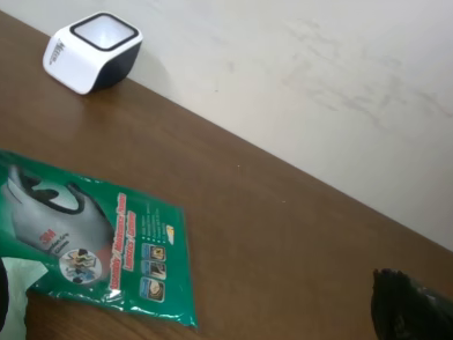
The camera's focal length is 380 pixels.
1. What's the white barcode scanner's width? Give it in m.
Close to 0.122 m.
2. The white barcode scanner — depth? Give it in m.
Looks like 0.508 m.
